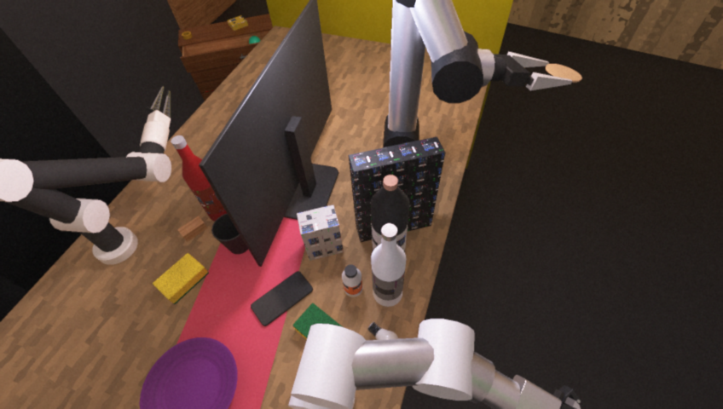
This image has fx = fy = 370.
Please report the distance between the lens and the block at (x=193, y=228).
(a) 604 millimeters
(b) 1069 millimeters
(b) 1069 millimeters
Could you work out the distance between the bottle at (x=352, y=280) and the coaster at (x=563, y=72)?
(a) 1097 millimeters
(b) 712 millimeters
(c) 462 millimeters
(b) 712 millimeters
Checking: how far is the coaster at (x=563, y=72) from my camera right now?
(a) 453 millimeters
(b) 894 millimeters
(b) 894 millimeters
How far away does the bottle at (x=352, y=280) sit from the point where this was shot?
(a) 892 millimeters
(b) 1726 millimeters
(a) 892 millimeters
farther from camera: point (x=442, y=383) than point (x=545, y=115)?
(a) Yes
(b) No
(b) No
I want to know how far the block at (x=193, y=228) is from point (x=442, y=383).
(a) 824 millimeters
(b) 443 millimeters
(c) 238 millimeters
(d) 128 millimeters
(a) 824 millimeters
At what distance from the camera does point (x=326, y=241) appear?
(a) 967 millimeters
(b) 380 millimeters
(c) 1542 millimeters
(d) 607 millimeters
(a) 967 millimeters
